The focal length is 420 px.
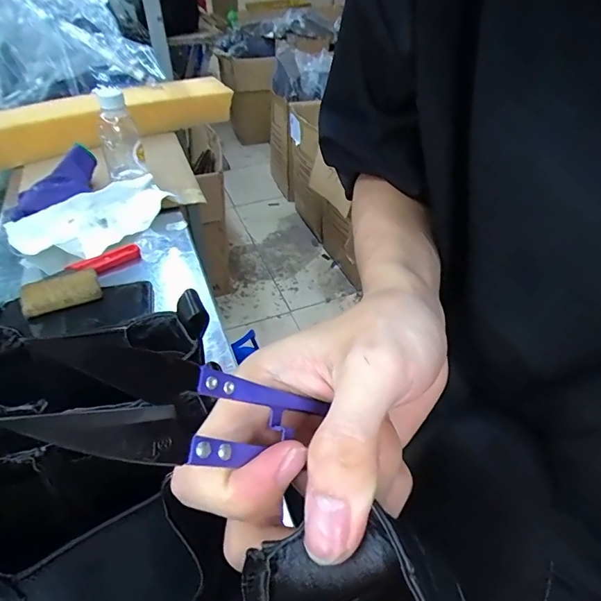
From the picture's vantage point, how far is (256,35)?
2.39m

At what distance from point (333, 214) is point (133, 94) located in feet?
2.99

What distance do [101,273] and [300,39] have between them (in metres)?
2.28

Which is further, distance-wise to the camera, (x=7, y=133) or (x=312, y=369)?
(x=7, y=133)

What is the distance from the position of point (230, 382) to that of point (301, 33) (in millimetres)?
2650

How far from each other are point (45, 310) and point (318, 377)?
36.6cm

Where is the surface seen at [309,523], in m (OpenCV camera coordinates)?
(0.003, 0.062, 0.115)

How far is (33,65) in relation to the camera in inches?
30.80

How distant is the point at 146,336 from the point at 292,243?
1.58 metres

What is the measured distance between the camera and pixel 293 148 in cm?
184.8

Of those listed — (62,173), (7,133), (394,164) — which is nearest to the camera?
(394,164)

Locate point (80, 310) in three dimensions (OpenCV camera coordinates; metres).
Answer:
(-0.220, 0.010, 0.418)

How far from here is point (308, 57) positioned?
2024 millimetres

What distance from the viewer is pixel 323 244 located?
1.65 meters

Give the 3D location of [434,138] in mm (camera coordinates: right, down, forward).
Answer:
(75, -91, 234)

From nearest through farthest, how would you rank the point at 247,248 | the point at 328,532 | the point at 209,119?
the point at 328,532
the point at 209,119
the point at 247,248

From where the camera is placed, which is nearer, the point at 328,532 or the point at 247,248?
the point at 328,532

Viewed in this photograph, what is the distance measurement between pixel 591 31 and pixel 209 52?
7.605ft

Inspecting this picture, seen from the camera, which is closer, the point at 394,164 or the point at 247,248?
the point at 394,164

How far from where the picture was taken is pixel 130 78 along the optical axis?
0.84 metres

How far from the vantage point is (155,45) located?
886mm

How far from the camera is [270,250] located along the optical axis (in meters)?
1.74

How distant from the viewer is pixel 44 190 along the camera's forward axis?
0.53 metres
